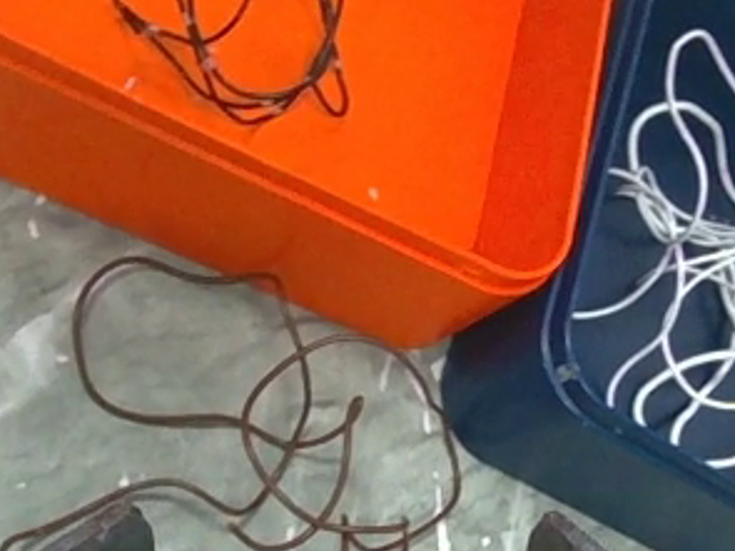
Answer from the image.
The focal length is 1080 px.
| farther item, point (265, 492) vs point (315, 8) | point (315, 8) |
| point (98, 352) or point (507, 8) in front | point (98, 352) |
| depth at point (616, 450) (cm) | 28.6 |
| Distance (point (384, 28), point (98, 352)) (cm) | 14.9 |
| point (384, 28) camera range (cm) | 36.1 |
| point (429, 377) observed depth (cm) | 32.6 |
